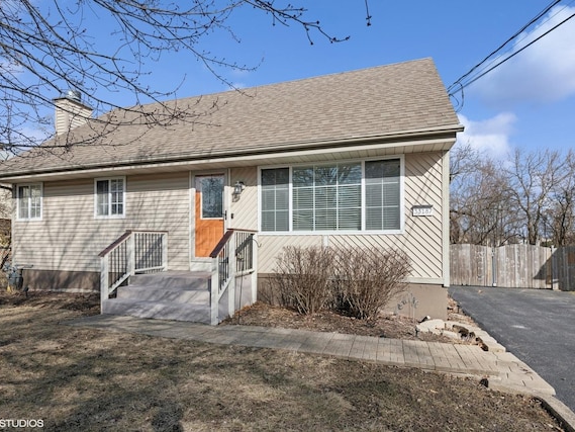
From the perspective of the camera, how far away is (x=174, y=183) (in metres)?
8.57

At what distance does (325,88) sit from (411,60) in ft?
8.63

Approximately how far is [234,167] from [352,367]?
17.0 feet

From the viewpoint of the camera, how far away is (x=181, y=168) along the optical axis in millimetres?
8107

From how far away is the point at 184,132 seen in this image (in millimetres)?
9120

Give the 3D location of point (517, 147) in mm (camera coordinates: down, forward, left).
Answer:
(-4761, 24555, -15921)

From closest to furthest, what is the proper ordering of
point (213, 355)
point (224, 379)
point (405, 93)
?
point (224, 379) → point (213, 355) → point (405, 93)

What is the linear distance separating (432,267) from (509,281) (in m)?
8.00

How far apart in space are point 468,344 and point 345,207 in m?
3.16

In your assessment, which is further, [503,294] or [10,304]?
[503,294]

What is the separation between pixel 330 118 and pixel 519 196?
21.5m

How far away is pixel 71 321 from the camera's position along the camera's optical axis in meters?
6.17

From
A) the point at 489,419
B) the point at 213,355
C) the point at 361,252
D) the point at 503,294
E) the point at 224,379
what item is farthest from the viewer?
the point at 503,294

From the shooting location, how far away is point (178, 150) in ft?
26.2

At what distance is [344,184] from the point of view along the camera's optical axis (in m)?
7.08

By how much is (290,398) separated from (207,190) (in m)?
5.85

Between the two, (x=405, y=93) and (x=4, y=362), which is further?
(x=405, y=93)

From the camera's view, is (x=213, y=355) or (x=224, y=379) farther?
(x=213, y=355)

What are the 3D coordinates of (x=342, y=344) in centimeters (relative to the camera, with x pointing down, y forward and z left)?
(176, 484, -75)

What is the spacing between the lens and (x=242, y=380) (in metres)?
3.68

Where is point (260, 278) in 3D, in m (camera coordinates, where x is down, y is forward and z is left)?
(1.34, 7.55, 0.59)

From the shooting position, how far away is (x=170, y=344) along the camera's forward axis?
16.0 feet

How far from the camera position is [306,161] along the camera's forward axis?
730 cm
